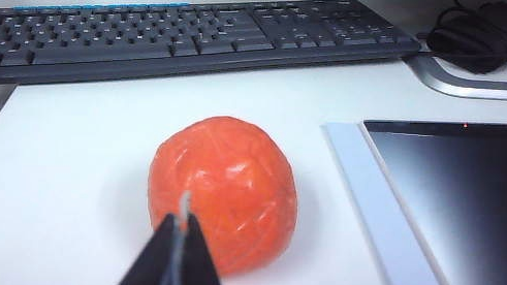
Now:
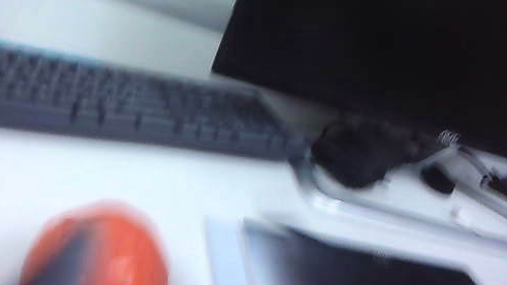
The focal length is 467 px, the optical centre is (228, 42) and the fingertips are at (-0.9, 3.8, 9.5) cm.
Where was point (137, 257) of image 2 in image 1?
[254, 160]
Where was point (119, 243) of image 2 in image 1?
[231, 149]
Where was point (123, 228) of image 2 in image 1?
[233, 137]
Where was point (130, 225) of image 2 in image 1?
[240, 133]
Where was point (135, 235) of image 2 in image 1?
[247, 141]
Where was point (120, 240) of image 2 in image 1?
[231, 146]
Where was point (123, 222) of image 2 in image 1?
[232, 132]
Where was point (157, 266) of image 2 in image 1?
[278, 168]
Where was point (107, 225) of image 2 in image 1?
[216, 137]
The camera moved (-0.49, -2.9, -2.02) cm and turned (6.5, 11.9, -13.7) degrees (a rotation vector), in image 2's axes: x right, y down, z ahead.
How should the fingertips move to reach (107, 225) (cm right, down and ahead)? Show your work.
Match in image 1: (216, 137)
Lens distortion: small
Without the rotation = (216, 137) rotated by (-6.5, -11.9, 13.7) degrees = (85, 180)
Parallax in y = 180 - 225 = -45 px
Pixels from centre = 180 - 42 = 138 px
Depth = (focal length · move down - pixels from centre · move ahead) / parallax = (467 · (-2.9) - 138 · (-2.02)) / (-45) = (-1354.3 - (-278.76)) / (-45) = -1075.54 / (-45) = 23.9 cm
Right of the camera = (x - centre x) · depth / focal length = (107 - 228) · 23.9 / 467 = -6.2 cm
Down from the camera = (y - centre y) · depth / focal length = (225 - 42) · 23.9 / 467 = 9.4 cm
Offset = (right, down, depth) - fingertips = (-6.2, 9.4, 23.9) - (-0.9, 3.8, 9.5) = (-5.3, 5.6, 14.4) cm
Between the fingers? no
